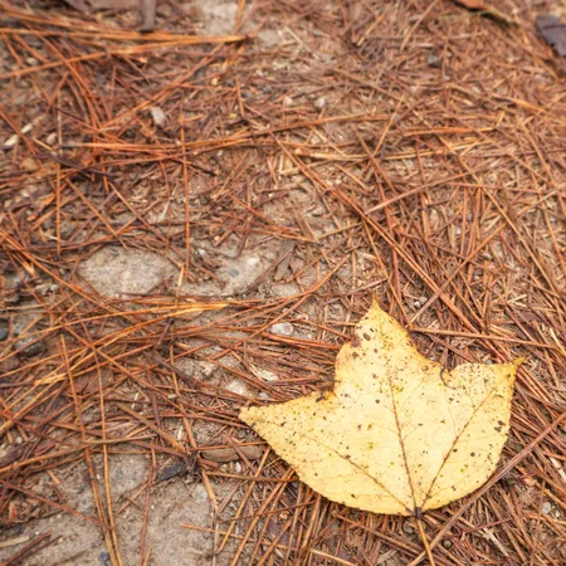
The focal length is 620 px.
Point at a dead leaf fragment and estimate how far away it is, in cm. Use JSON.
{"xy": [394, 424], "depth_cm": 21.9}
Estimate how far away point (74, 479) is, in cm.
22.5
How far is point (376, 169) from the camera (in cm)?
28.9
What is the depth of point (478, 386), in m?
0.224
